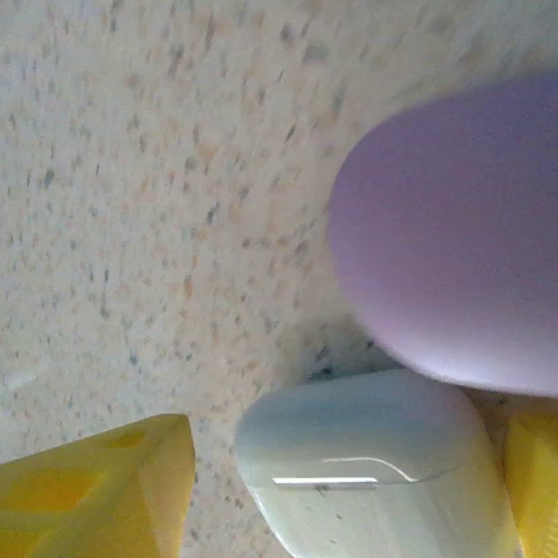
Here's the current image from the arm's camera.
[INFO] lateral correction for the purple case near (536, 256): right
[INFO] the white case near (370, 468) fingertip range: 0.006 metres
